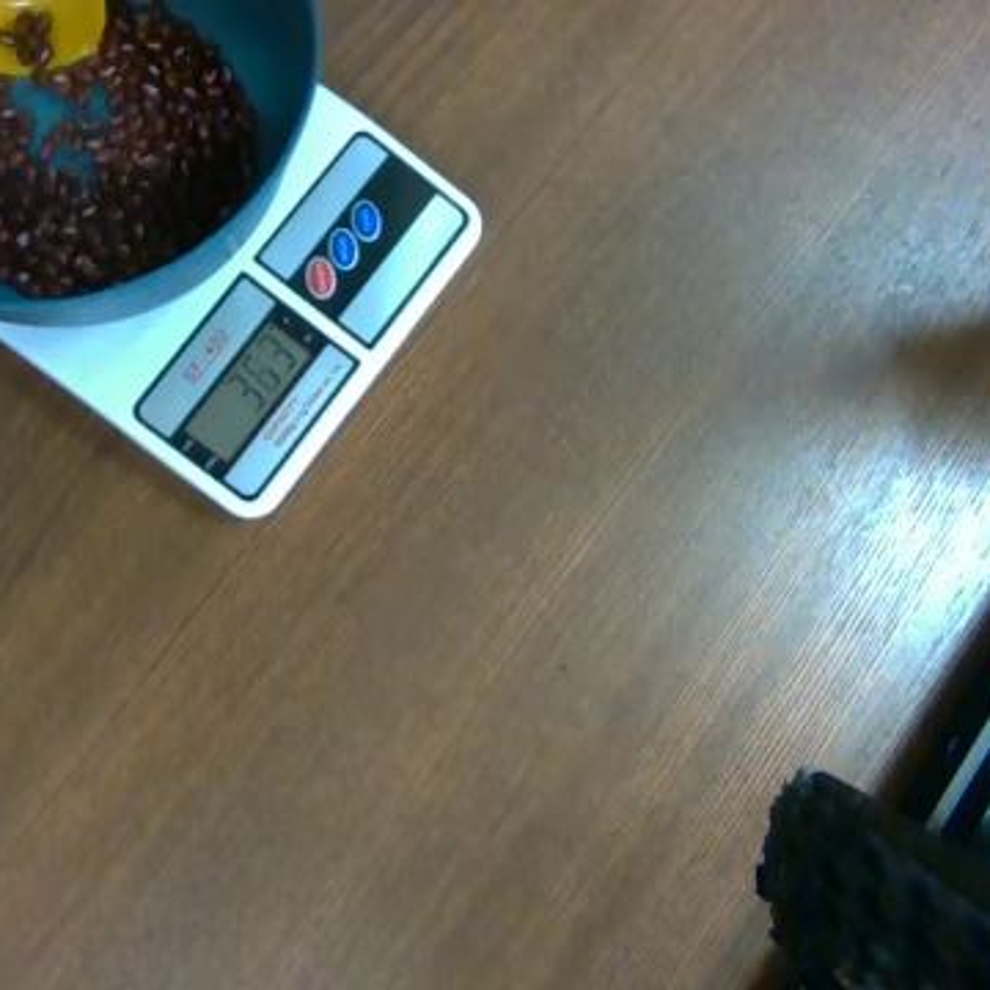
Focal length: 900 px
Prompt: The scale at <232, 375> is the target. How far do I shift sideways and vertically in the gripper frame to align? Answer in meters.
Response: left 0.051 meters / down 0.033 meters

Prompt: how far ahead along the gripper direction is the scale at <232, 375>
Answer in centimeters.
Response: 24.4 centimeters

